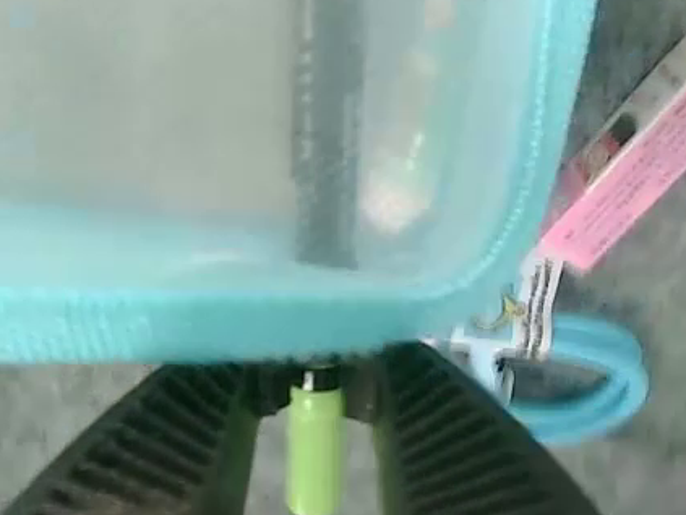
1. How much more distant from the viewpoint is the point at (x=560, y=391) than the point at (x=93, y=80) (mm)? A rough figure will do. Number only.
57
2. depth of the point at (x=112, y=327)
Give it in mm. A rough figure will do. Number only.
105
3. Please tell me the depth of the point at (x=472, y=452) as seen from the camera. Give it in mm. A rough figure will do. Number only.
97
4. How far from the camera would you say the point at (x=407, y=2) is (mm)? A rough figure will do. Number only.
150
5. Tell me the distance from the viewpoint to the point at (x=211, y=321). Give it in mm. A rough figure will do. Number only.
106
6. Let me know the depth of the point at (x=17, y=491). Give it in mm. A rough figure will do. Number only.
251
